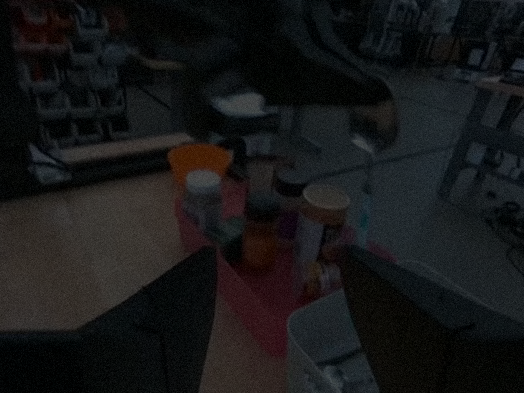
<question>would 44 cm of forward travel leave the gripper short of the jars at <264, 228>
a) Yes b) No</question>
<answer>b)</answer>
